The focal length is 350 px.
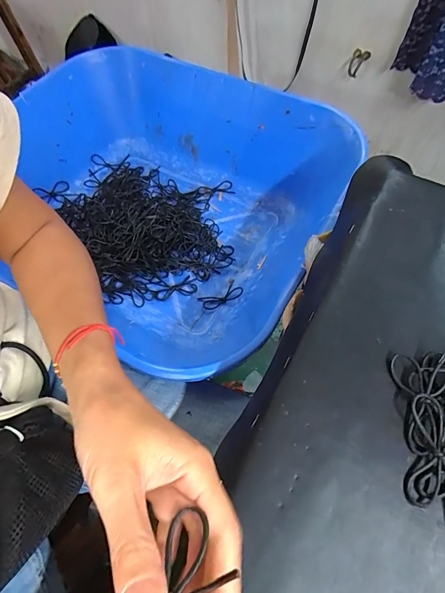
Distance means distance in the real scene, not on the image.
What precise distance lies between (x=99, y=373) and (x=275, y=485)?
0.14 metres

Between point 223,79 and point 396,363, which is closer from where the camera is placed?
point 396,363

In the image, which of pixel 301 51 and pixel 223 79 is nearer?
pixel 223 79

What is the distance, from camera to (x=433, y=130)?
3.017 ft

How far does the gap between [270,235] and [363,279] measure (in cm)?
35.2

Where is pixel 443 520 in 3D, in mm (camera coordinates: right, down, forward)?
(142, 145, 222)

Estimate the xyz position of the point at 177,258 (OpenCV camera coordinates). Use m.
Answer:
(-0.082, -0.069, 0.622)

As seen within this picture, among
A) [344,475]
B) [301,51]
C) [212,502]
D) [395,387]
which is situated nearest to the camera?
[212,502]

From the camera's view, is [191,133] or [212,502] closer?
[212,502]

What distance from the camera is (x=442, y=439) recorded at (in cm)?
24.0

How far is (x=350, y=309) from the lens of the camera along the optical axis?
301 millimetres

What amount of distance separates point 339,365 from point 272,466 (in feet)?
0.31

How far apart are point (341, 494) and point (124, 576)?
15.1 centimetres

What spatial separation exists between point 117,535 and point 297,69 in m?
1.42

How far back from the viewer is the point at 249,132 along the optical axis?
679 mm

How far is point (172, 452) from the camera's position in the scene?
0.597 feet

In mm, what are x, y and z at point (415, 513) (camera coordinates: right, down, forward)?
(126, 141, 225)

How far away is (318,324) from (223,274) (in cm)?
33.5

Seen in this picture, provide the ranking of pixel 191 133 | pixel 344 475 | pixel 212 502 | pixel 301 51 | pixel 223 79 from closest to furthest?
1. pixel 212 502
2. pixel 344 475
3. pixel 223 79
4. pixel 191 133
5. pixel 301 51

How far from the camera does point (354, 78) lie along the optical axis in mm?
1039

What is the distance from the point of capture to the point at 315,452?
0.795 ft

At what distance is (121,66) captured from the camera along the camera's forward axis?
0.71 meters

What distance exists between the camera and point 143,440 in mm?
180
